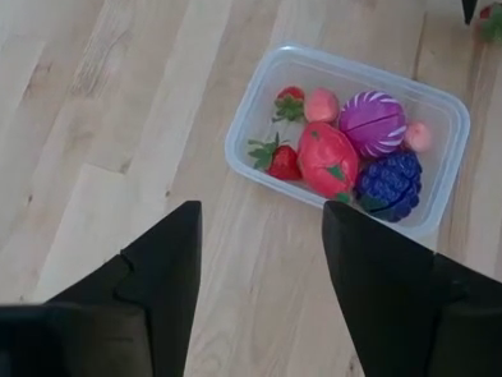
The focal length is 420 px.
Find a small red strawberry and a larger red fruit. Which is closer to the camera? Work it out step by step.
Small red strawberry: at (498, 27), depth ≈ 38.6 cm
Larger red fruit: at (328, 157), depth ≈ 32.2 cm
Compare the depths: 32.2 < 38.6
Answer: larger red fruit
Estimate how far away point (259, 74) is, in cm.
35.3
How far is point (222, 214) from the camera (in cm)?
37.3
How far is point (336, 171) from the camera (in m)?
0.318
